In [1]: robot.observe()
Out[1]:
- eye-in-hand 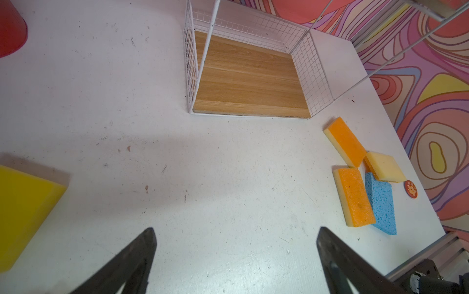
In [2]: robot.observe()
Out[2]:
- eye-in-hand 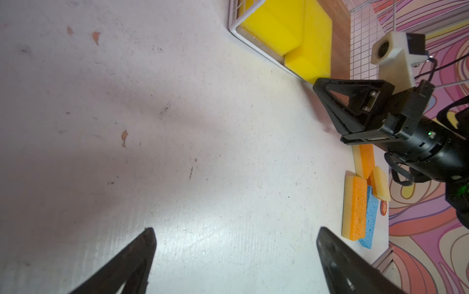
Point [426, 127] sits 20 cm from the camera.
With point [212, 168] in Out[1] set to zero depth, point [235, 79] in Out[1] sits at 7 cm.
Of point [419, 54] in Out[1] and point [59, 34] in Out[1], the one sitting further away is point [419, 54] in Out[1].
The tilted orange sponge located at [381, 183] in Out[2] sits 40 cm from the camera.
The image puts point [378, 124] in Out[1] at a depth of 55 cm.
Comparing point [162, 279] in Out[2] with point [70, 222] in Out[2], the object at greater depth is point [162, 279] in Out[2].
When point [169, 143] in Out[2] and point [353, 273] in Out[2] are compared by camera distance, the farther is point [169, 143] in Out[2].
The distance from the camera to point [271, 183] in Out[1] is 32 cm.
